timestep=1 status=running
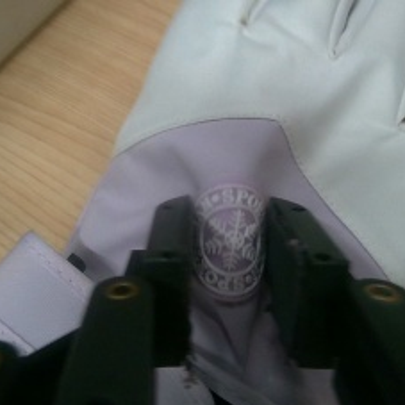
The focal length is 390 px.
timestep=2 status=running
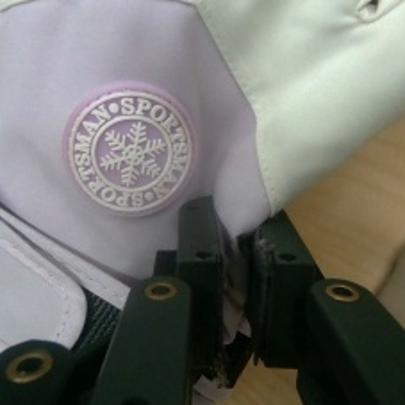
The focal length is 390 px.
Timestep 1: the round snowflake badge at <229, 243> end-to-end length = 3.2 cm
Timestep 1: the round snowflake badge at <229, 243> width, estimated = 1.7 cm
